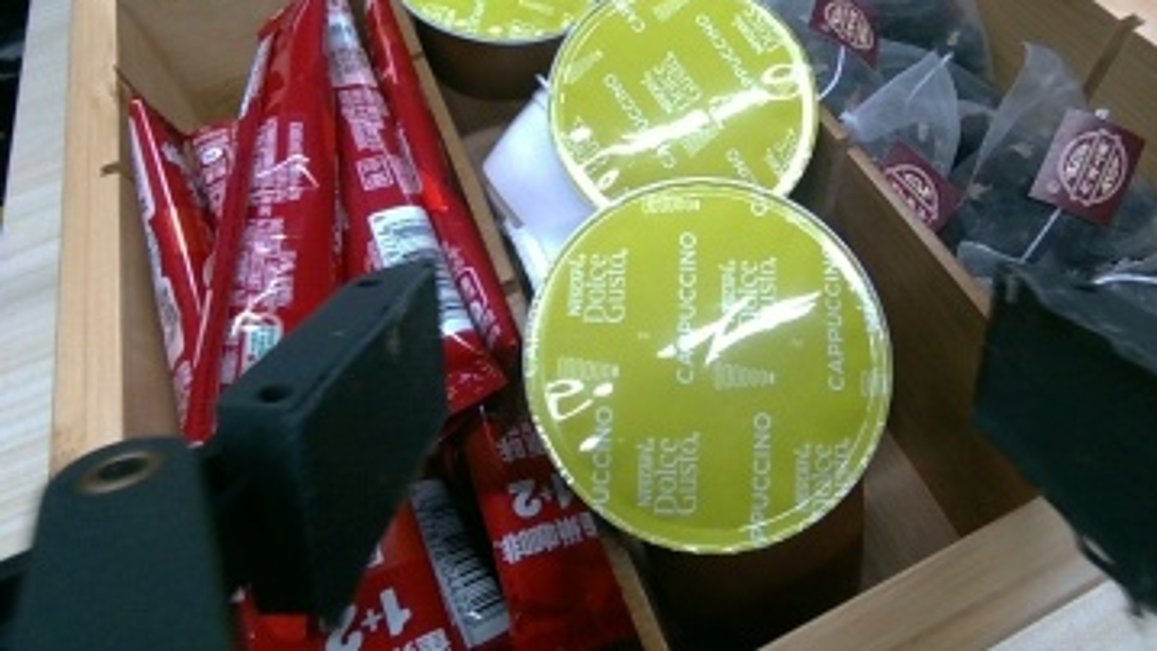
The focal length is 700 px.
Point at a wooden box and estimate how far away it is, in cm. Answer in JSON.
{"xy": [974, 568], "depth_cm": 9.3}
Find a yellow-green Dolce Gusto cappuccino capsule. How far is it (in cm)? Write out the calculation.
Position in the image: (710, 362)
Edges: (709, 182), (709, 552)
Size in pixels = 552 - 182 = 370 px
Actual size ≈ 5.3 cm
Distance from the camera = focal length * actual size / size in pixels = 700 * 5.3 / 370 = 10.0 cm
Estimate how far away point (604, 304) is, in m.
0.102
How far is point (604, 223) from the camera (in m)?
0.106
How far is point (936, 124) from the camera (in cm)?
15.6
